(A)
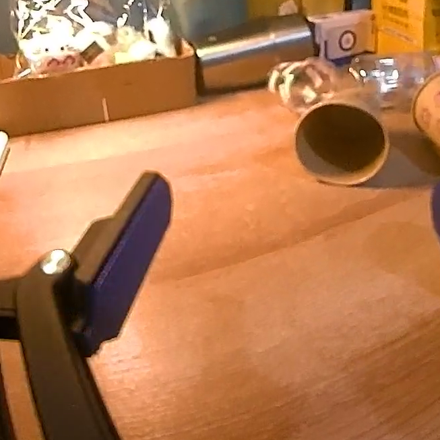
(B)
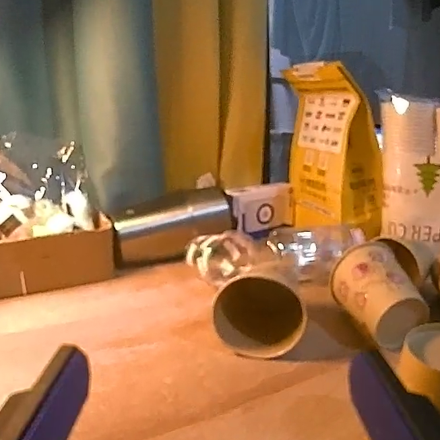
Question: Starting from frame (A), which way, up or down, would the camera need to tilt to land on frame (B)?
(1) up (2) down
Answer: (1)

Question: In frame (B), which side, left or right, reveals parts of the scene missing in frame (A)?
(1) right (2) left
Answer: (1)

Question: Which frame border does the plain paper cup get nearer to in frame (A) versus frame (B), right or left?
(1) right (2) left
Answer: (1)

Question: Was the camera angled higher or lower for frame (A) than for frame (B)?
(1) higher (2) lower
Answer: (2)

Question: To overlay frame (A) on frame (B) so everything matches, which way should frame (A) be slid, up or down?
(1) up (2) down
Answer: (2)

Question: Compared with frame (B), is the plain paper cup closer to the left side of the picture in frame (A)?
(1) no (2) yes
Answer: (1)

